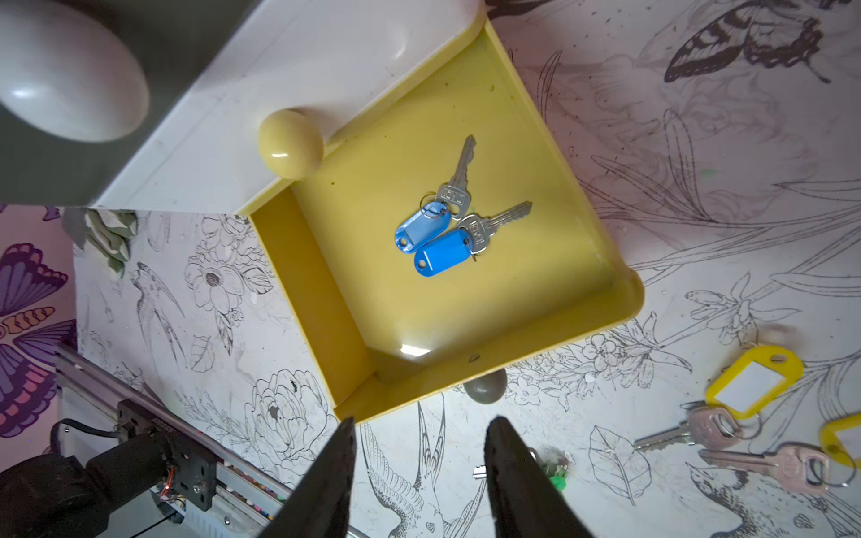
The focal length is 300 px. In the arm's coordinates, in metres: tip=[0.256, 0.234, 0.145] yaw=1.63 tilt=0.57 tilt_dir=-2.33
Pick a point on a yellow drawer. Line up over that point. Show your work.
Yellow drawer: pixel (466, 321)
Going straight down, the gripper lands at: (499, 329)
Offset right in the picture ≈ -0.025 m
Offset up in the picture ≈ 0.003 m
Picture right, in the arm's axes = (cos(yaw), sin(yaw)) = (cos(1.63), sin(1.63)) = (-0.059, 0.998)
Picture up, in the arm's axes = (-sin(yaw), cos(yaw)) = (-0.998, -0.059)
Move = offset right * picture right + offset up * picture up = -0.025 * (-0.059, 0.998) + 0.003 * (-0.998, -0.059) = (-0.002, -0.025) m
New position = tip + move = (0.256, 0.234) + (-0.002, -0.025) = (0.254, 0.209) m
Length of the move = sqrt((-0.002)^2 + (-0.025)^2) = 0.025 m
Lined up before the move (within 0.02 m)? 0.025 >= 0.02, so no
